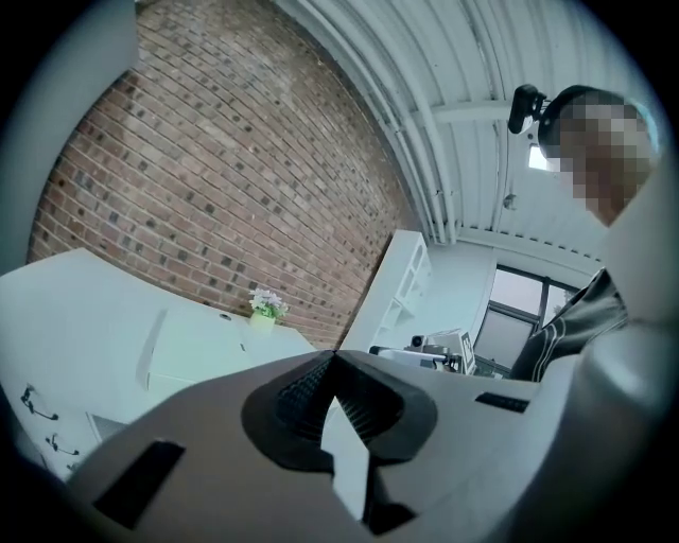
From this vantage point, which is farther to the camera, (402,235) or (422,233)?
(422,233)

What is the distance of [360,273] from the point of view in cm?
140.0

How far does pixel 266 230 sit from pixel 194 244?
0.351m

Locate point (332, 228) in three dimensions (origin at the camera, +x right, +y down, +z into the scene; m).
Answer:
(-0.032, -0.288, 1.069)

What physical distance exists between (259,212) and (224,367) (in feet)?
2.225

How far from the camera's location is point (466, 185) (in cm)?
155.3

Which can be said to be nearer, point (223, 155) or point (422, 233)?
point (223, 155)

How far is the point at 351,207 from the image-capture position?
3.757 ft

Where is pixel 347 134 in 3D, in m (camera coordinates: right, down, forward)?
(0.073, -0.982, 0.937)

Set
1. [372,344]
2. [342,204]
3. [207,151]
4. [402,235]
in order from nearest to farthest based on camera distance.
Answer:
1. [207,151]
2. [342,204]
3. [372,344]
4. [402,235]

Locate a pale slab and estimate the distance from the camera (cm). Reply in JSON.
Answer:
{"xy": [196, 350], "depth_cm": 34.8}

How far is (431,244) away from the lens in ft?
8.091

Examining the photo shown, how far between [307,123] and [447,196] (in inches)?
62.34

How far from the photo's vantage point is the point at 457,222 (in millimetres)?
2171

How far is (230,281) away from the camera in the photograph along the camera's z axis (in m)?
0.704

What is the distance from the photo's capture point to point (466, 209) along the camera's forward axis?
6.194 feet

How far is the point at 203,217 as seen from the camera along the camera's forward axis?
1.818ft

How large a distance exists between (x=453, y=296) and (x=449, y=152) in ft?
6.132
